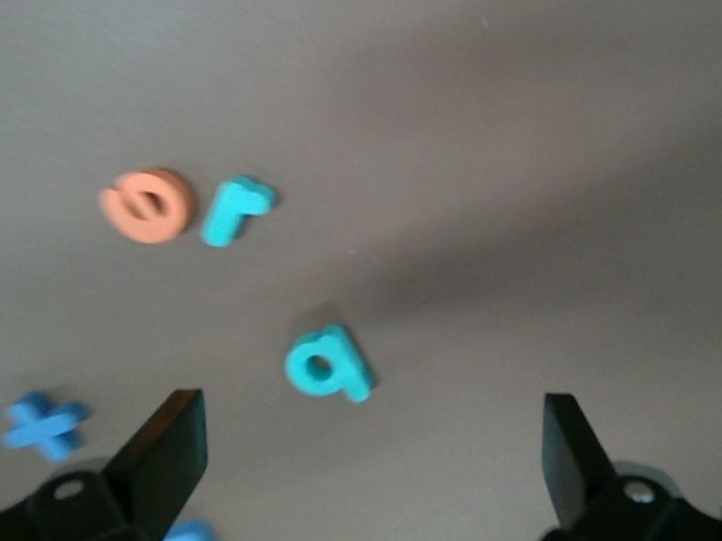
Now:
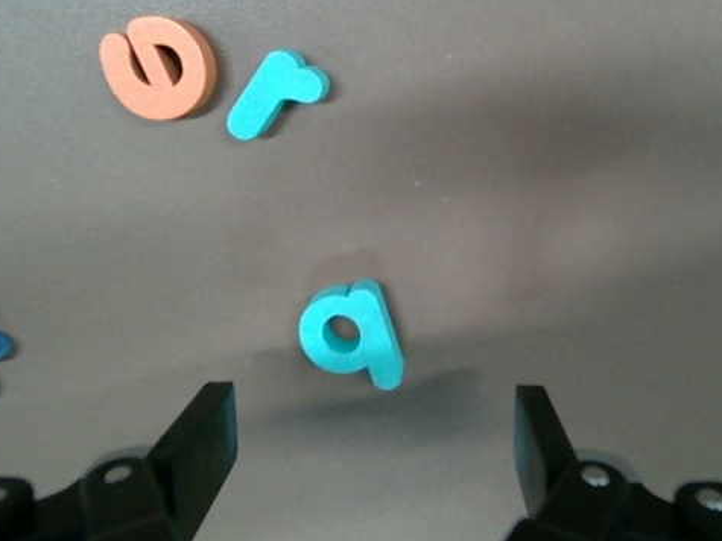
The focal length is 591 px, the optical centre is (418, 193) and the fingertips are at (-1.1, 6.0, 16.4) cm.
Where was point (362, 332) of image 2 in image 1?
[334, 363]
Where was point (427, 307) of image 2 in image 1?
[382, 336]
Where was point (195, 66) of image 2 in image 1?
[172, 201]
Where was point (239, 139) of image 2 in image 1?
[214, 246]
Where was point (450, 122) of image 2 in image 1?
[367, 206]
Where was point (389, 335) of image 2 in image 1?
[356, 361]
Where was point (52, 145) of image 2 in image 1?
[83, 269]
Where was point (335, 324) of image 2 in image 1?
[313, 361]
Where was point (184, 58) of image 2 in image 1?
[162, 197]
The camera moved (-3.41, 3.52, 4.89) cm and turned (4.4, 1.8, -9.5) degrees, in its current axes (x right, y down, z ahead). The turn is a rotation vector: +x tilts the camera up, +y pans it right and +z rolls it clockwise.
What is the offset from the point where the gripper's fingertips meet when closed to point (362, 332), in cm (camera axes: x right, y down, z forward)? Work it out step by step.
Same point in image 1: (334, 363)
Lens distortion: small
With the camera's turn undone = (334, 363) rotated by (-4.4, -1.8, 9.5) degrees = (281, 396)
Shift in x = 281 - 362 = -81 px
Pixels from centre = 281 - 418 = -137 px
Depth = (focal length * move right - pixels from centre * move ahead) / shift = (591 * (-3.41) - (-137) * 4.89) / (-81) = (-2015.31 - (-669.93)) / (-81) = -1345.38 / (-81) = 16.6 cm
Right of the camera = (x - centre x) * depth / focal length = (362 - 418) * 16.6 / 591 = -1.6 cm
Down from the camera = (y - centre y) * depth / focal length = (332 - 193) * 16.6 / 591 = 3.9 cm
Offset = (right, down, depth) - fingertips = (-1.6, 3.9, 16.6) - (-1.1, 6.0, 16.4) = (-0.5, -2.1, 0.2) cm
Is that point where the fingertips would close? no
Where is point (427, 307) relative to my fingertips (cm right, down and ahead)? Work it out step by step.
Same point in image 1: (382, 336)
Lens distortion: small
With the camera's turn undone = (382, 336) rotated by (-4.4, -1.8, 9.5) degrees = (335, 376)
Shift in x = 335 - 427 = -92 px
Pixels from centre = 335 - 418 = -83 px
Depth = (focal length * move right - pixels from centre * move ahead) / shift = (591 * (-3.41) - (-83) * 4.89) / (-92) = (-2015.31 - (-405.87)) / (-92) = -1609.44 / (-92) = 17.5 cm
Right of the camera = (x - centre x) * depth / focal length = (427 - 418) * 17.5 / 591 = 0.3 cm
Down from the camera = (y - centre y) * depth / focal length = (307 - 193) * 17.5 / 591 = 3.4 cm
Offset = (right, down, depth) - fingertips = (0.3, 3.4, 17.5) - (-1.1, 6.0, 16.4) = (1.4, -2.6, 1.1) cm
Is that point where the fingertips would close? no
